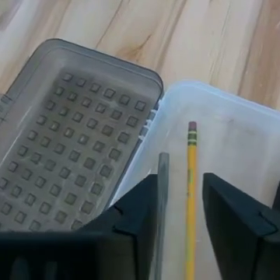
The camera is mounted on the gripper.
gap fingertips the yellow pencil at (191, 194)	9.6 cm
